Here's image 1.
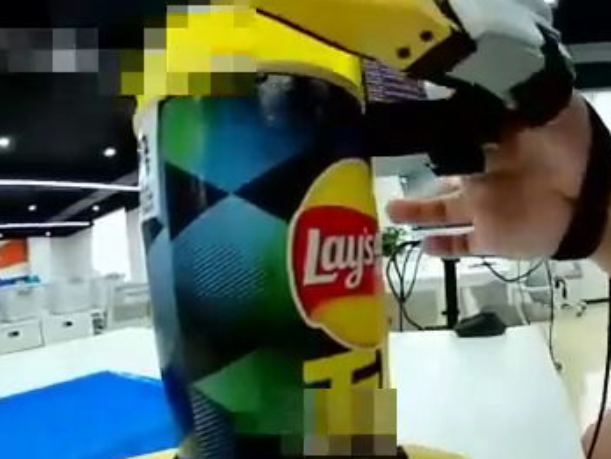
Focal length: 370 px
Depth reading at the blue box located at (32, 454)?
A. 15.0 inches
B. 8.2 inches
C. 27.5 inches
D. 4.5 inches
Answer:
B
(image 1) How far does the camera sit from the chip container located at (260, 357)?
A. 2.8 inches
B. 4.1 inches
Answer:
A
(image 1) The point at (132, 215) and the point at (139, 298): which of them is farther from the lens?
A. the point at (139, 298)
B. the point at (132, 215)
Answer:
B
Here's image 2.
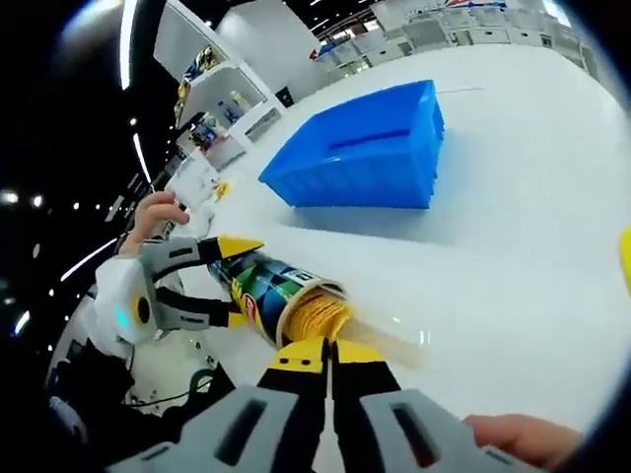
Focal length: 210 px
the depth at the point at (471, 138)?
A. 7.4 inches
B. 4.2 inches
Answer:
A
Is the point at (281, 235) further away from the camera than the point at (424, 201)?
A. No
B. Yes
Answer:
B
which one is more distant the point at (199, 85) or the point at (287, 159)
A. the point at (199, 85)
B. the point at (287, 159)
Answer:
A
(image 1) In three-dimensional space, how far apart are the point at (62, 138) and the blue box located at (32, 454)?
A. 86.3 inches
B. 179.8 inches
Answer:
B
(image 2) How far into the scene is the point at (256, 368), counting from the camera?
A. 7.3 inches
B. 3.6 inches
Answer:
A
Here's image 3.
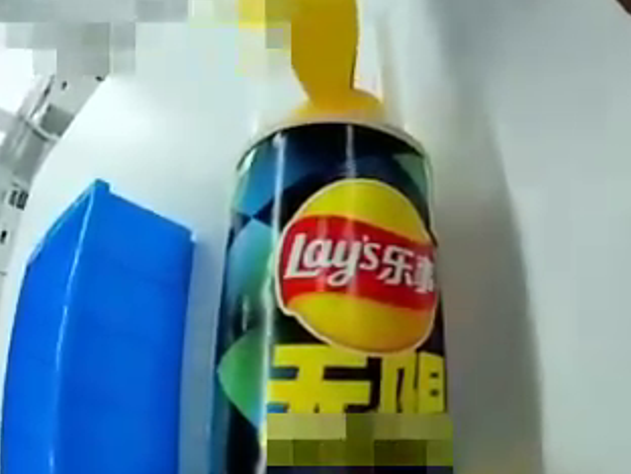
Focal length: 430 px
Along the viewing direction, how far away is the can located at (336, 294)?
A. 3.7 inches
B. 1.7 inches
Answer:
A
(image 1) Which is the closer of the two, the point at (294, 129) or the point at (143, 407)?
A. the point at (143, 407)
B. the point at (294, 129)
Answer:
B
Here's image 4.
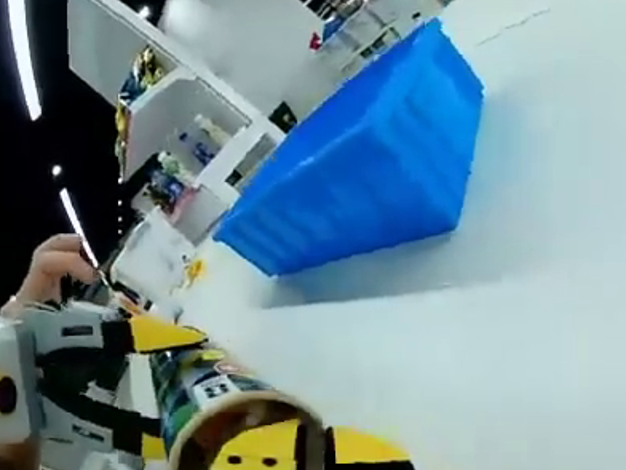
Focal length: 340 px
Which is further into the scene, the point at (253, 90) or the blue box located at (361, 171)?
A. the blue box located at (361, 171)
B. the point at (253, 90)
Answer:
B
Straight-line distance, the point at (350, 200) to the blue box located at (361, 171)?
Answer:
1.0 inches.
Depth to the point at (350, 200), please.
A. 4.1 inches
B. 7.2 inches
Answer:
B
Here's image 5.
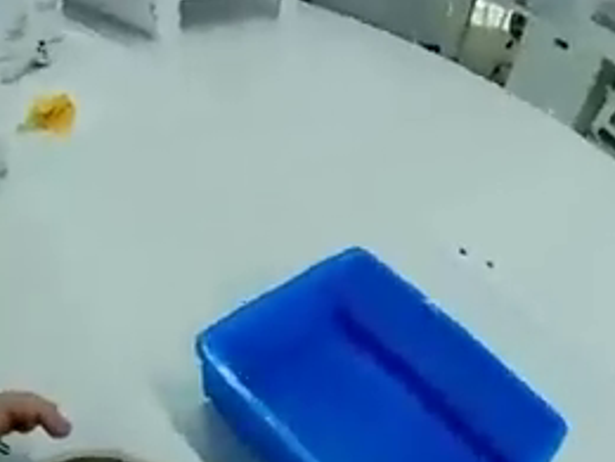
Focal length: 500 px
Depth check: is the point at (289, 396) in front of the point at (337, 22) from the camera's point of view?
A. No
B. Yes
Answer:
B
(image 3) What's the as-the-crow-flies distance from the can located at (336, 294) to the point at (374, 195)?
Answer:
1.1 inches.
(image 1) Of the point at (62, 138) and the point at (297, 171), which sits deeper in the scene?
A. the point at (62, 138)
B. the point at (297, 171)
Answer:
A
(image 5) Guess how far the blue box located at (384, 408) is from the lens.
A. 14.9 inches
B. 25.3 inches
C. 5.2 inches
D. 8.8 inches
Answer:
A
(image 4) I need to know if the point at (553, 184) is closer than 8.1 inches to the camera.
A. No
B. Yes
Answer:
B
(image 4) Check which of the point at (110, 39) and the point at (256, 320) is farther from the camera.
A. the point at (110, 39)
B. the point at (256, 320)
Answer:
A
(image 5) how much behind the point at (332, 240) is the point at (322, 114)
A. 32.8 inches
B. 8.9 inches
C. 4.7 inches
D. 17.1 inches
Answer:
B
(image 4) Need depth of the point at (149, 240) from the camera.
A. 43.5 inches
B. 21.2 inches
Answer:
A
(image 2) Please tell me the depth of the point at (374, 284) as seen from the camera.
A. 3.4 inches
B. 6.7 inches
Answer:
B
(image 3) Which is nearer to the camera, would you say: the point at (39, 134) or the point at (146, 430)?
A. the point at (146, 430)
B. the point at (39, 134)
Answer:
A
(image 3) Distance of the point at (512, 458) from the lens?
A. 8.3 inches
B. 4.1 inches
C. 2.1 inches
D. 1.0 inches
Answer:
B
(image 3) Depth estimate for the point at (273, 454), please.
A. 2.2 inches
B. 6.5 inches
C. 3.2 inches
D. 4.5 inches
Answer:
C
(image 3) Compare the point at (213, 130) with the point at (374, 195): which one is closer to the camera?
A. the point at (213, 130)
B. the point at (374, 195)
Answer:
B
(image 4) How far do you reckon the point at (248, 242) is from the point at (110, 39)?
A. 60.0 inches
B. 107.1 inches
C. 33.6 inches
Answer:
A
